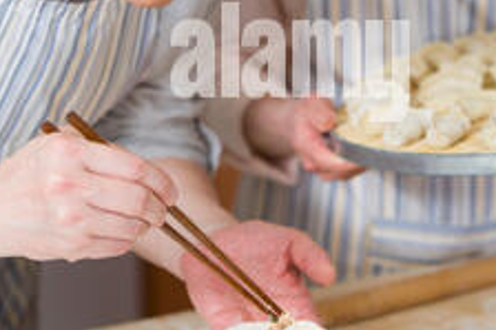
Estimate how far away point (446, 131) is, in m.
1.544
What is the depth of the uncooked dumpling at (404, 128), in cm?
155.5
